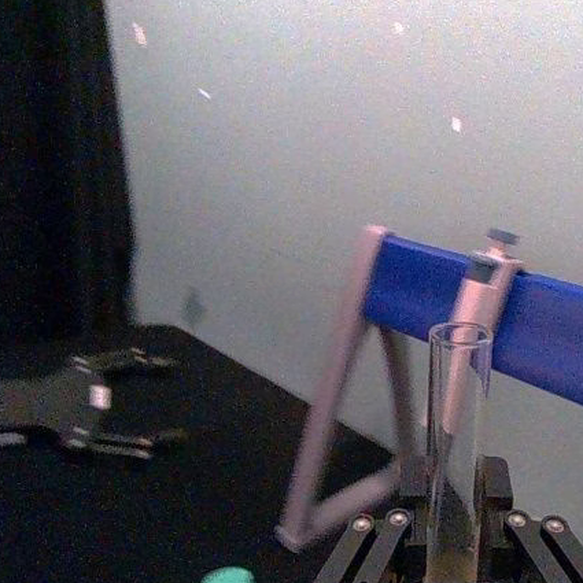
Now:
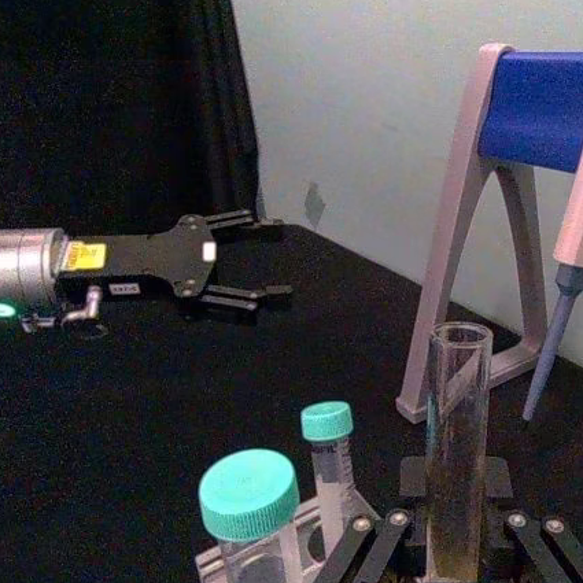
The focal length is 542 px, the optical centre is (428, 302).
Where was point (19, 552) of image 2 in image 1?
out of view
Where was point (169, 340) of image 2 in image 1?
[32, 469]
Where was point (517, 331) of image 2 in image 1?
[392, 450]
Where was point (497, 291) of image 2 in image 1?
[375, 417]
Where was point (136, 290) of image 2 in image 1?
[22, 440]
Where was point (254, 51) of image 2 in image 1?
[139, 155]
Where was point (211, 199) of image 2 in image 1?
[77, 297]
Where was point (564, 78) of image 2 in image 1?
[434, 271]
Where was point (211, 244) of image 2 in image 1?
[100, 388]
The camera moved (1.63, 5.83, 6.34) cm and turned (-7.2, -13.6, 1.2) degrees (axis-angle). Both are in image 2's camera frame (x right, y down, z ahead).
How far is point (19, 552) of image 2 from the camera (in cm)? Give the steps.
Same point in image 1: out of view, so can't triangulate
Depth by eye ≈ 31.3 cm
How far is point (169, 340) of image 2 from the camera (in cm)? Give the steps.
Same point in image 1: (32, 469)
Lens distortion: too large to triangulate
Depth by eye ≈ 54.5 cm
